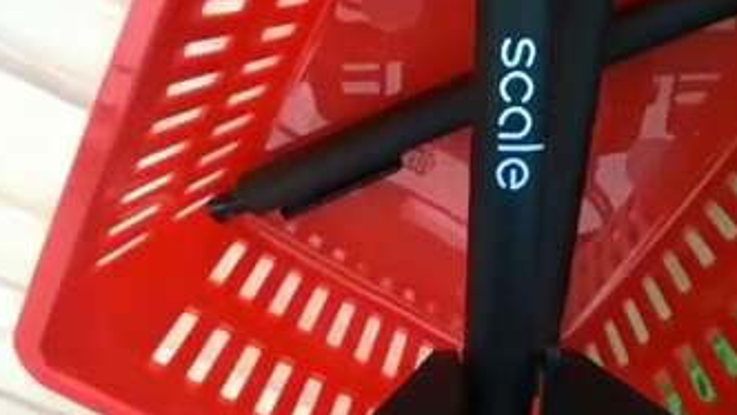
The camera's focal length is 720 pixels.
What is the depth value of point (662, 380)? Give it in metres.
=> 0.133m
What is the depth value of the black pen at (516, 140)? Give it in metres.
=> 0.086m
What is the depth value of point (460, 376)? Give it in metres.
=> 0.094m
